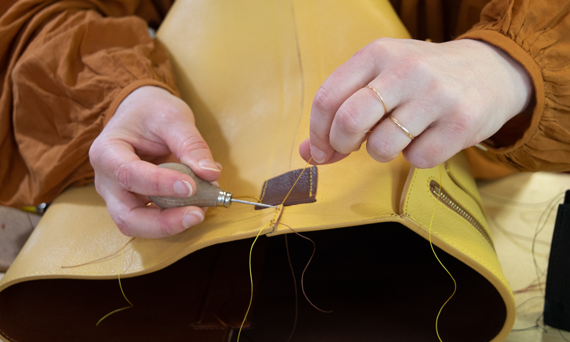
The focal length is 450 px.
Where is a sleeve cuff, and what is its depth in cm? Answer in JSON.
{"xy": [528, 67], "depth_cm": 28.3}
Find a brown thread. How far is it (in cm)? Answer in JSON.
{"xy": [305, 266], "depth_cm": 35.9}
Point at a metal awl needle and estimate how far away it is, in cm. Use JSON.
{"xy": [253, 203], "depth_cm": 31.9}
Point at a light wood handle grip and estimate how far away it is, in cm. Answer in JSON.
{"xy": [199, 195], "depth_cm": 31.6}
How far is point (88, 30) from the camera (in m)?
0.418
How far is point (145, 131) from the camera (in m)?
0.367
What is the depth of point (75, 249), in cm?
35.3
